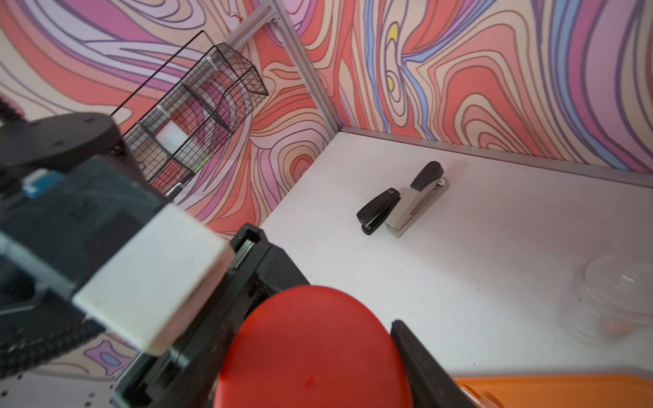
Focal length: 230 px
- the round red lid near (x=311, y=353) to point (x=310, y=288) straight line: 2.0 centimetres.
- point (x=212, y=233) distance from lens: 6.9 centimetres.
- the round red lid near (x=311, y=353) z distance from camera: 7.5 centimetres.
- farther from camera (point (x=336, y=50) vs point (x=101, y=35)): Point (x=336, y=50).
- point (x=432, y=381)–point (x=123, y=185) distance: 10.2 centimetres.
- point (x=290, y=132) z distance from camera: 75.0 centimetres.
